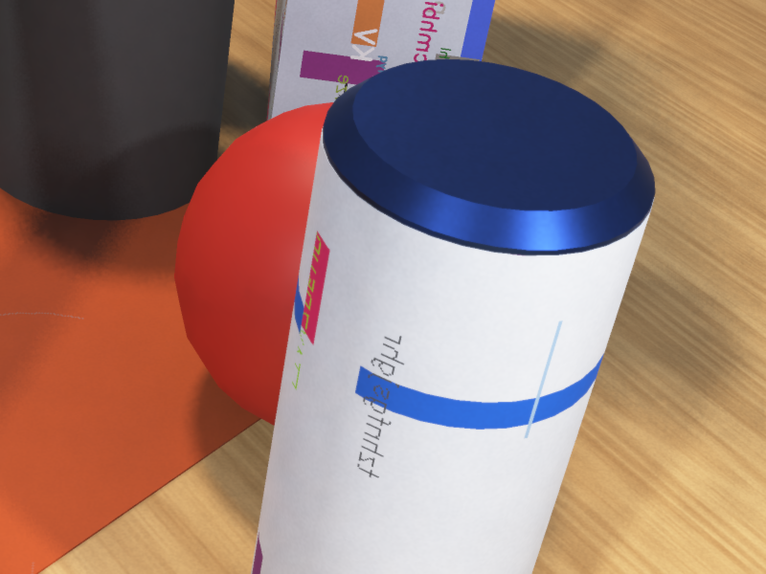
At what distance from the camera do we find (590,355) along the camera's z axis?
0.23m

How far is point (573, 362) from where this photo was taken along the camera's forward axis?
8.87 inches

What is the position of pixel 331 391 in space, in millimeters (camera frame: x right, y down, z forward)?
(-8, 17, 232)

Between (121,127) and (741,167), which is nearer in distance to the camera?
(121,127)

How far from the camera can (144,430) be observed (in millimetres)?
350

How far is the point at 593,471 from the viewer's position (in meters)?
0.37

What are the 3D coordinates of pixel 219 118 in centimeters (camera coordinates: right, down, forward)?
(-4.9, -5.1, 43.3)

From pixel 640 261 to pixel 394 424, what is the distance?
23.6 centimetres

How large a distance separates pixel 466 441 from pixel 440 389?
0.01m

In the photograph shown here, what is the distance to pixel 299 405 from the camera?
24.2 cm

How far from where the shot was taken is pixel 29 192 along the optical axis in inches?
16.37

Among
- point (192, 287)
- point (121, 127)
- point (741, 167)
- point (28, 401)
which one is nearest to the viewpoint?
point (192, 287)

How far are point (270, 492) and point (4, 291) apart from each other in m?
0.15

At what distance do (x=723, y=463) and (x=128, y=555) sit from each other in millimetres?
157

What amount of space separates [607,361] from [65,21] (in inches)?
6.86

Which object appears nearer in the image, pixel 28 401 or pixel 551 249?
pixel 551 249

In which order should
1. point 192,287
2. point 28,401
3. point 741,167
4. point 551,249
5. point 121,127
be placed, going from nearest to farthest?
point 551,249
point 192,287
point 28,401
point 121,127
point 741,167

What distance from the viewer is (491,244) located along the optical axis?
20.5cm

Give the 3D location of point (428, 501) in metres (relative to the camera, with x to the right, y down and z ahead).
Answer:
(0.007, 0.035, 0.235)

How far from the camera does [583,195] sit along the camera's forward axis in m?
0.21

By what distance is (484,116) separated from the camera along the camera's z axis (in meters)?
0.23
